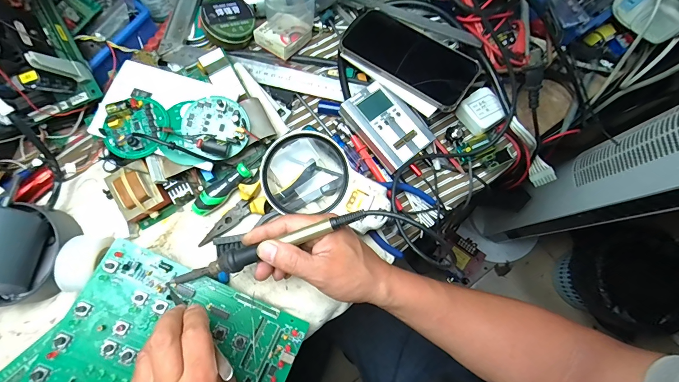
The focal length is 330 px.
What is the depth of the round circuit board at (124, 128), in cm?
36.3
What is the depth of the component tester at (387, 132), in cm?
41.0
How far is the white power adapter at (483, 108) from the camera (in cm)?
41.9
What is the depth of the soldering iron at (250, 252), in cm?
31.9
